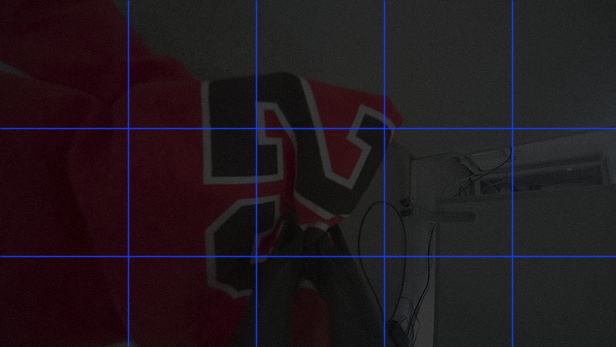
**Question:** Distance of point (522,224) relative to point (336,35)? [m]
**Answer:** 0.909

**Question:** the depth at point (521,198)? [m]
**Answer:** 0.853

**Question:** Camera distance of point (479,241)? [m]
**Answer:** 0.908

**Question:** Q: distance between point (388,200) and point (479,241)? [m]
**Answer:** 0.379

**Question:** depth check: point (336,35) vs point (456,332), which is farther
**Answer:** point (456,332)

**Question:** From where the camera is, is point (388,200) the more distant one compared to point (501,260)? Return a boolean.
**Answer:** True

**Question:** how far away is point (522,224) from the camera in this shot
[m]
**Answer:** 0.830

